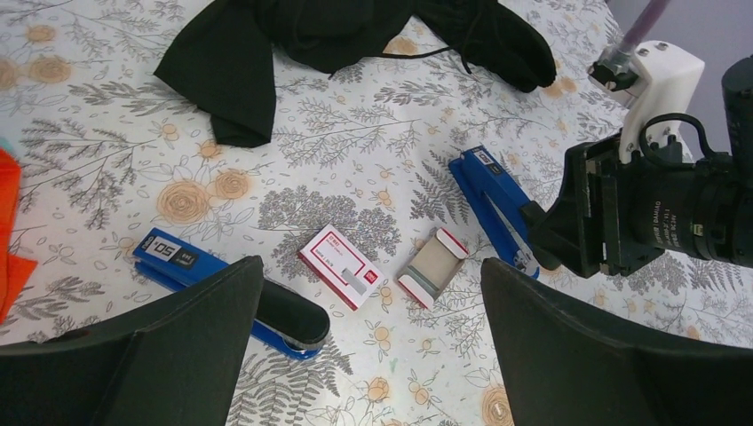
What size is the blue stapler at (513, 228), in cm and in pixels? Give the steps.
Actual size ≈ 14.5 cm
Endpoints: (469, 150), (538, 271)
Apparent size = √((538 − 469)² + (271 − 150)²) = 139 px
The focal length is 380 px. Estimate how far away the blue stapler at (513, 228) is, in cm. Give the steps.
Distance from the camera = focal length × actual size / apparent size = 380 × 14.5 / 139 = 39.6 cm
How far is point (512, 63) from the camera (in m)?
0.468
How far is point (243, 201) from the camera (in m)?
0.329
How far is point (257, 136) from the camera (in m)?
0.345
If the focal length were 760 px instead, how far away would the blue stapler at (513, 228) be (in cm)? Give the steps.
Distance from the camera = focal length × actual size / apparent size = 760 × 14.5 / 139 = 79.3 cm
